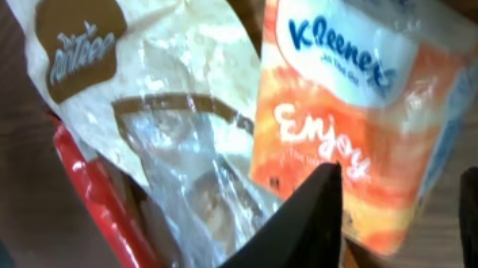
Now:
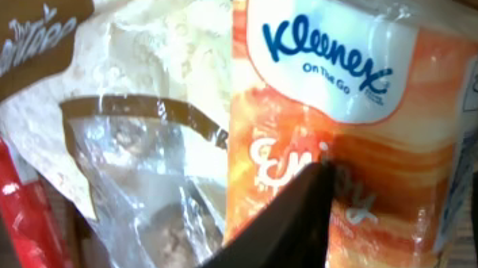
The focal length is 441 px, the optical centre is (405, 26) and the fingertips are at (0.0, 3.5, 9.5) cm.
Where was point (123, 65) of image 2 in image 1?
[157, 72]
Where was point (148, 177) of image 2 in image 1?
[187, 154]
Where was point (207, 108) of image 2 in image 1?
[227, 99]
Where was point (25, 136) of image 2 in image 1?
[85, 125]
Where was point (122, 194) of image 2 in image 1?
[168, 168]
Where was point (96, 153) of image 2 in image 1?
[145, 139]
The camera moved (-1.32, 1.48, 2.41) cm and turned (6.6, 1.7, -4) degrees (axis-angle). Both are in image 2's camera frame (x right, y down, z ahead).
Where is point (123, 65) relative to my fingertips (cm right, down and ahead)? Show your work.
Match in image 1: (157, 72)
Lens distortion: small
With the camera's turn undone = (157, 72) rotated by (-6.6, -1.7, 4) degrees = (131, 107)
Shift in y = 107 - 65 = 42 px
Pixels from centre = 107 - 26 = 81 px
Depth = (focal length · move down - pixels from centre · move ahead) / shift = (441 · 1.48 - 81 · 2.41) / 42 = (652.68 - 195.21) / 42 = 457.47 / 42 = 10.9 cm
Right of the camera = (x - centre x) · depth / focal length = (123 - 405) · 10.9 / 441 = -7.0 cm
Down from the camera = (y - centre y) · depth / focal length = (65 - 26) · 10.9 / 441 = 1.0 cm
From the fingertips = (right, down, depth) - fingertips = (-7.0, 1.0, 10.9) - (0.0, 3.5, 9.5) = (-7.0, -2.5, 1.4) cm
Between the fingers? no
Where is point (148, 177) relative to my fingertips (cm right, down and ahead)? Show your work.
Match in image 1: (187, 154)
Lens distortion: small
With the camera's turn undone = (187, 154) rotated by (-6.6, -1.7, 4) degrees = (151, 197)
Shift in y = 197 - 177 = 20 px
Pixels from centre = 197 - 26 = 171 px
Depth = (focal length · move down - pixels from centre · move ahead) / shift = (441 · 1.48 - 171 · 2.41) / 20 = (652.68 - 412.11) / 20 = 240.57 / 20 = 12.0 cm
Right of the camera = (x - centre x) · depth / focal length = (148 - 405) · 12.0 / 441 = -7.0 cm
Down from the camera = (y - centre y) · depth / focal length = (177 - 26) · 12.0 / 441 = 4.1 cm
From the fingertips = (right, down, depth) - fingertips = (-7.0, 4.1, 12.0) - (0.0, 3.5, 9.5) = (-7.0, 0.6, 2.5) cm
Between the fingers? no
